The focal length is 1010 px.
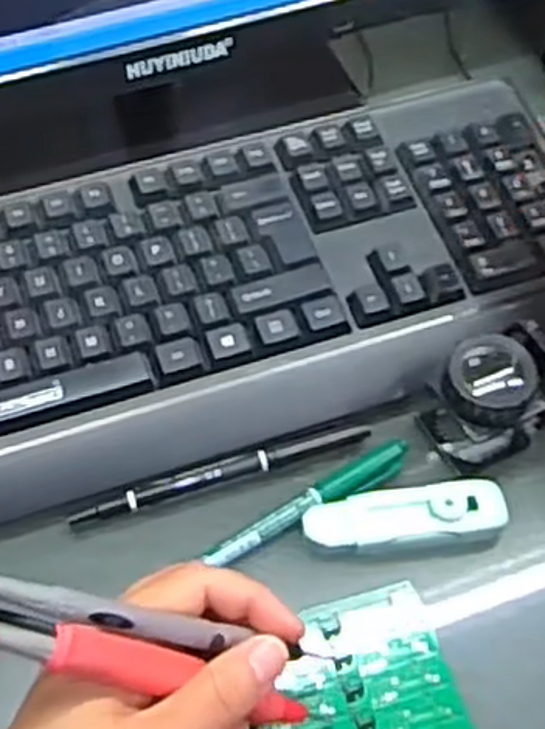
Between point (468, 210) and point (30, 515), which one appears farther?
point (468, 210)

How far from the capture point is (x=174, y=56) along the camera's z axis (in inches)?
20.30

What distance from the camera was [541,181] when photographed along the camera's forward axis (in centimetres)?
53.6

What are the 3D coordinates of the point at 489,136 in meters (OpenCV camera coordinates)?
(0.115, -0.122, 0.541)

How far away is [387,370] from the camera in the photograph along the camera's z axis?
48.0cm

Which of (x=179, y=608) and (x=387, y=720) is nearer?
(x=179, y=608)

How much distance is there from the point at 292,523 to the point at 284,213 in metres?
0.158

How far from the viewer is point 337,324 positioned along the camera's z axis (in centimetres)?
48.3

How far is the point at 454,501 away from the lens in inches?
17.42

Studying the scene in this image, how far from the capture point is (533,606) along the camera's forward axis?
1.415 ft

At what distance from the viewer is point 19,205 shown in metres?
0.493

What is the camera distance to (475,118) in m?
0.545

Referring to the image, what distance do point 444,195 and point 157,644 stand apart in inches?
11.21

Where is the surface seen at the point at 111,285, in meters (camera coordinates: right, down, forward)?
(-0.077, -0.038, 0.479)

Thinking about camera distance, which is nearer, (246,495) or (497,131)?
(246,495)

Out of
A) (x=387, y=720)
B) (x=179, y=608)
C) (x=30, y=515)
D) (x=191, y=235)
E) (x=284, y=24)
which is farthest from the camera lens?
(x=284, y=24)

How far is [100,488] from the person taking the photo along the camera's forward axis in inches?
17.82

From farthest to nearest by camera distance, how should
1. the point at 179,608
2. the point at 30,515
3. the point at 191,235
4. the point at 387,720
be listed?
the point at 191,235 → the point at 30,515 → the point at 387,720 → the point at 179,608

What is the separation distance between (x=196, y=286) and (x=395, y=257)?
10.0 centimetres

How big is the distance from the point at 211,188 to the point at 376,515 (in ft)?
0.609

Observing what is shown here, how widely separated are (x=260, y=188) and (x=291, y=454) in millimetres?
139

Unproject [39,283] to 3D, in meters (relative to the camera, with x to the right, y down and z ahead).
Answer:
(-0.111, -0.038, 0.476)

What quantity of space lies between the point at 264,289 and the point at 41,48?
0.525ft
